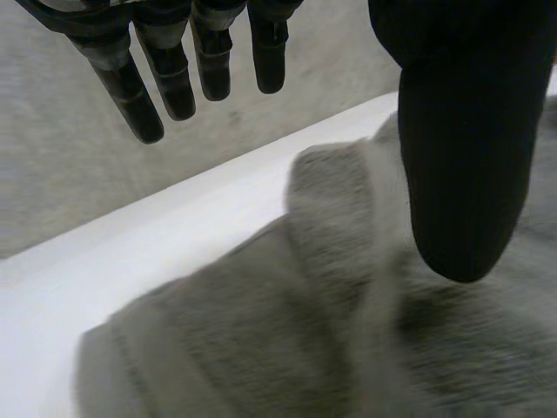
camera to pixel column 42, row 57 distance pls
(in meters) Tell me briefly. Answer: Depth: 0.466 metres.
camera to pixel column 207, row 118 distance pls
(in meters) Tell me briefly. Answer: Maybe 0.613 metres.
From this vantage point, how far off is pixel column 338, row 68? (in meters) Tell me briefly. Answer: 0.771 metres, roughly.
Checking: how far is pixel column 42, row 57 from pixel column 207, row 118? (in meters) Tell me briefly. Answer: Roughly 0.251 metres.
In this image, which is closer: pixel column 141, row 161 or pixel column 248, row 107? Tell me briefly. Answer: Looks like pixel column 141, row 161.
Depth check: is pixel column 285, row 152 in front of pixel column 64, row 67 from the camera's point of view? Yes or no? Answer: No
